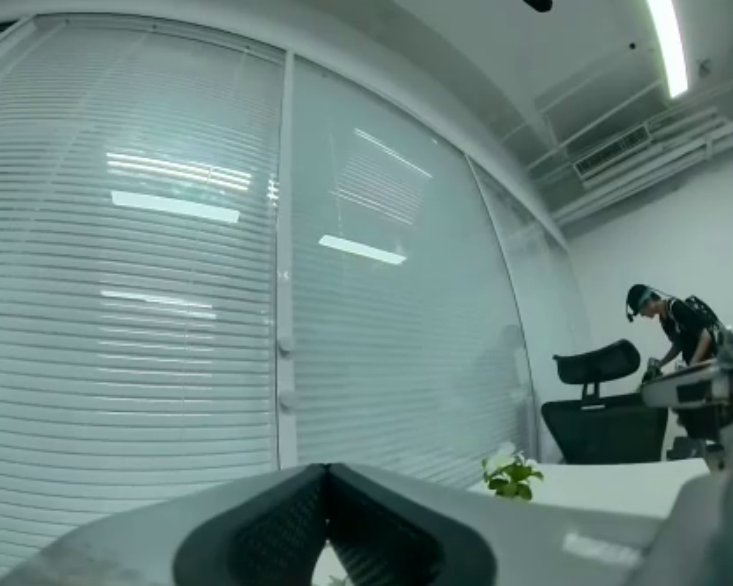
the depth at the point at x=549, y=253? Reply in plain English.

In camera coordinates, the point at x=549, y=253 has a depth of 82.4 inches.

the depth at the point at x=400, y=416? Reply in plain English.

In camera coordinates, the point at x=400, y=416 has a depth of 22.3 inches.

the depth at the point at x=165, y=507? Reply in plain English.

In camera coordinates, the point at x=165, y=507 has a depth of 1.9 inches.

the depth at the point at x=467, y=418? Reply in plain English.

In camera coordinates, the point at x=467, y=418 has a depth of 28.1 inches.

